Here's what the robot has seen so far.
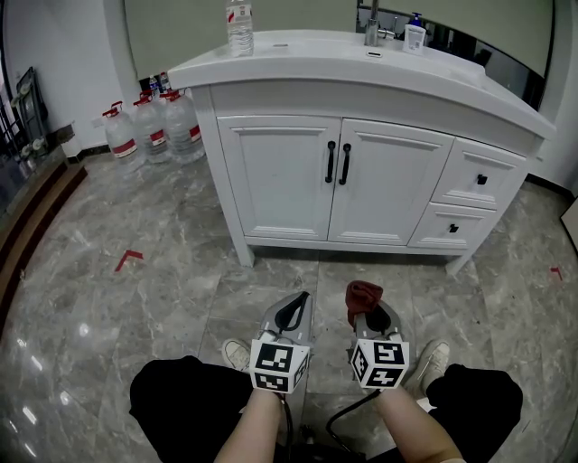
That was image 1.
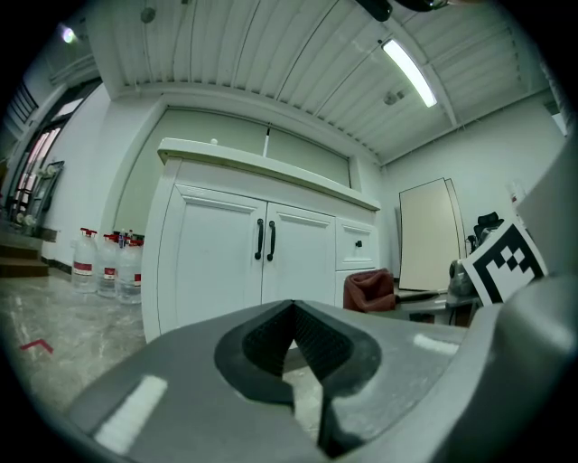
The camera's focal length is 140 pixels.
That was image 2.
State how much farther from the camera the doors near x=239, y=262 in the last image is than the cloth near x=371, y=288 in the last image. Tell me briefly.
The doors near x=239, y=262 in the last image is farther by 0.22 metres.

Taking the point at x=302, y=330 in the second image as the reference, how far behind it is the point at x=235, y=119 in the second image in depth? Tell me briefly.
by 1.58 metres

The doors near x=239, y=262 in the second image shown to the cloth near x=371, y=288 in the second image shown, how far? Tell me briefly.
0.33 metres or so.

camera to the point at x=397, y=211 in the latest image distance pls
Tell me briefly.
That's 2.27 metres.

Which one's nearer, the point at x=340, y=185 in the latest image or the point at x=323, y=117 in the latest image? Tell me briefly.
That would be the point at x=340, y=185 in the latest image.

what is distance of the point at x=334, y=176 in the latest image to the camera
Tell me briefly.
Close to 2.30 metres.

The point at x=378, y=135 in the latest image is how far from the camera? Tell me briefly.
Roughly 2.08 metres.

